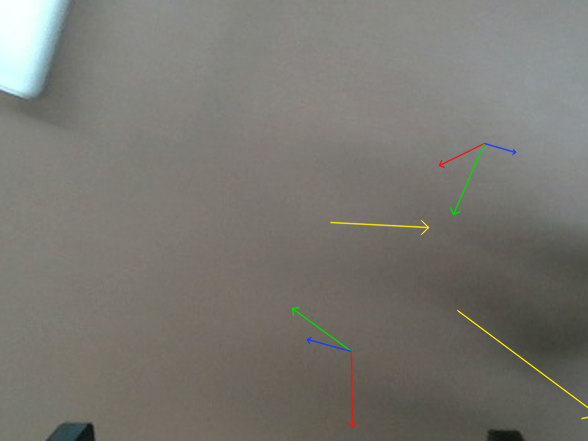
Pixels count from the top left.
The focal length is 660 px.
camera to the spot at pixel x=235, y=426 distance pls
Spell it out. Fifty-eight centimetres.
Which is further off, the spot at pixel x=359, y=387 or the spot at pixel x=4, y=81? The spot at pixel x=359, y=387.
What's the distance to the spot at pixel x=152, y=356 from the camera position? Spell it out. Fifty-six centimetres.
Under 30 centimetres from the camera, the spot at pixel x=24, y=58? No.
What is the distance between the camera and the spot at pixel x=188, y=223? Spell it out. Fifty-two centimetres.
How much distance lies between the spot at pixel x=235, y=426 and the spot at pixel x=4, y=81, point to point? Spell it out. Thirty-three centimetres.
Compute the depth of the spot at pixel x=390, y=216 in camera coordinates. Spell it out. Fifty-three centimetres.
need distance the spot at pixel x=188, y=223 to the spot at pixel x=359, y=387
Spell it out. Twenty centimetres.
